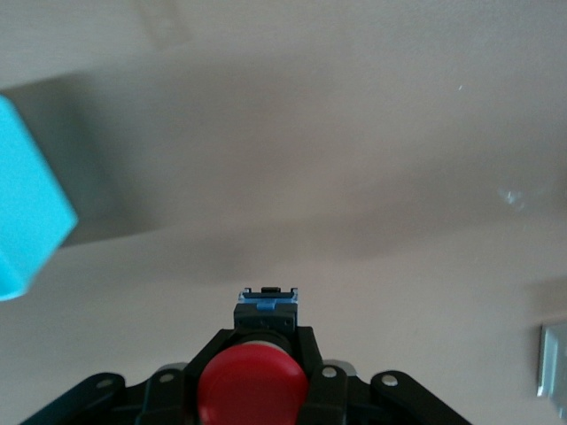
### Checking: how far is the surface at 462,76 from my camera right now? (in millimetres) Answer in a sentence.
From the lens, the surface at 462,76 is about 199 millimeters away.

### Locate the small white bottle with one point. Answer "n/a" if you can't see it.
n/a

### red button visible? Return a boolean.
True

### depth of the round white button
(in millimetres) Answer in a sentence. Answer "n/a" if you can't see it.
n/a

